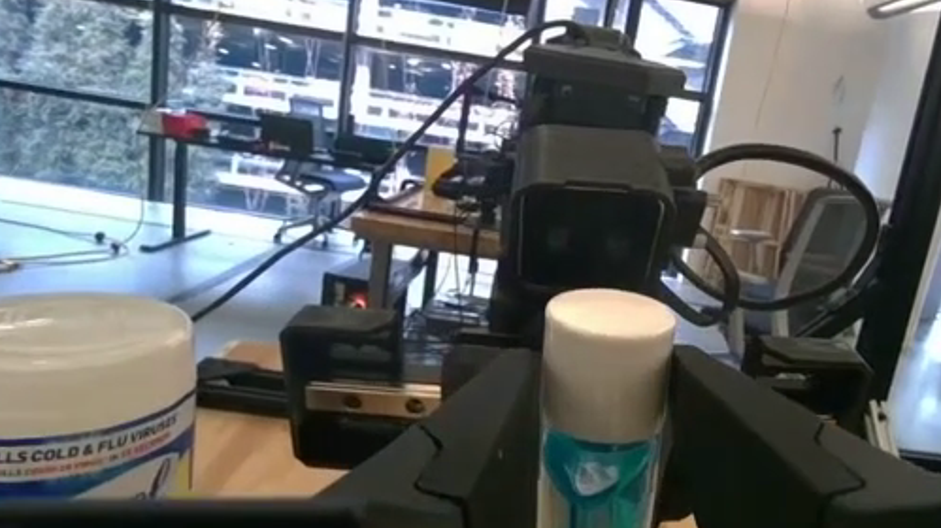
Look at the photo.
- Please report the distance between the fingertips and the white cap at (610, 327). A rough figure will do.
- approx. 13 mm
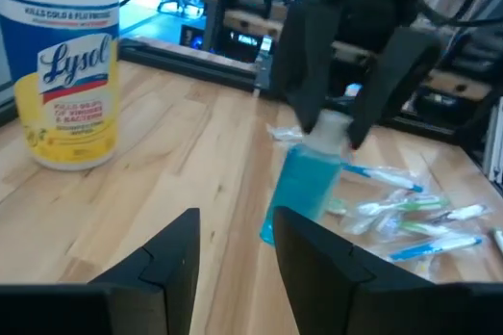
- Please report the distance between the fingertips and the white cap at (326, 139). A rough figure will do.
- approx. 89 mm
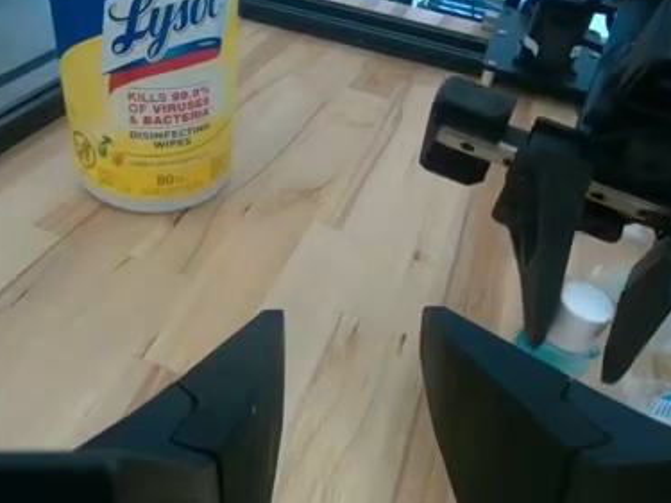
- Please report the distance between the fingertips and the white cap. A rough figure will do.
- approx. 154 mm
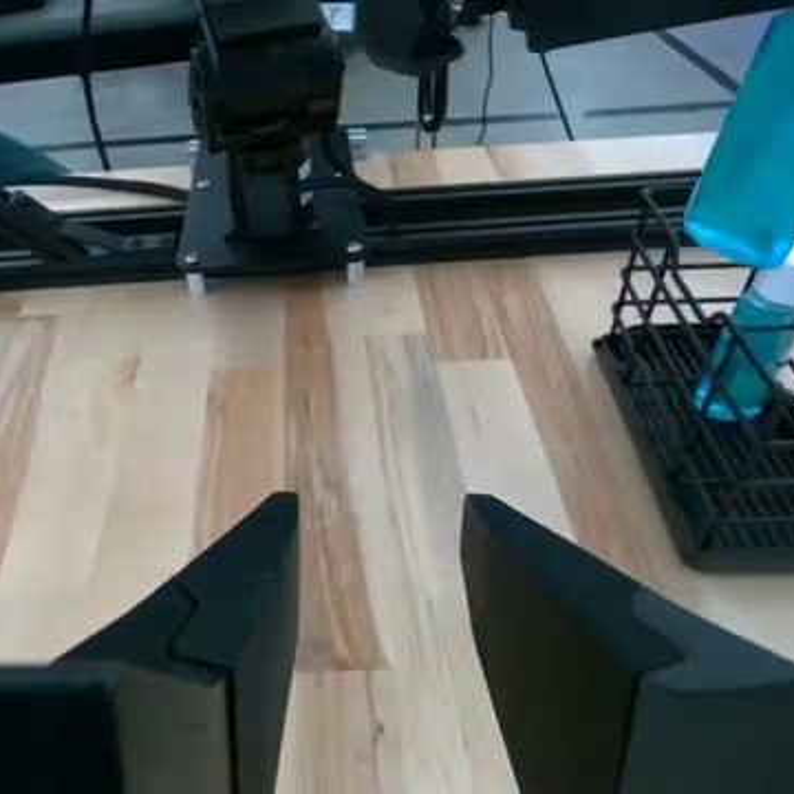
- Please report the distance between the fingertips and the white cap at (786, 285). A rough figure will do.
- approx. 272 mm
